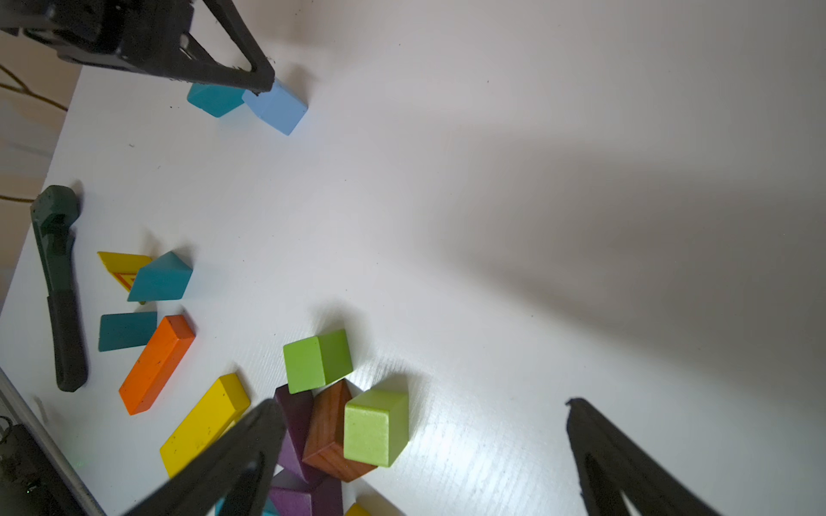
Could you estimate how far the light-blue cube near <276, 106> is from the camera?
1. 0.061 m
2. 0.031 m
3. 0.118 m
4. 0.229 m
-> 4
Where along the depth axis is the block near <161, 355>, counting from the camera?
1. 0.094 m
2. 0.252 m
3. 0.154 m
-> 2
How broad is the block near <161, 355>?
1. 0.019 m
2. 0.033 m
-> 2
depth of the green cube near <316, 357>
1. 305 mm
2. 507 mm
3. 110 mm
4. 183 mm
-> 4
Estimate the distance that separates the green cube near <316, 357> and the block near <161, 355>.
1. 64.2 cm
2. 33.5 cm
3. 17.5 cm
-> 3
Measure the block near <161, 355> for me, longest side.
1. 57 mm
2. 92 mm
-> 2
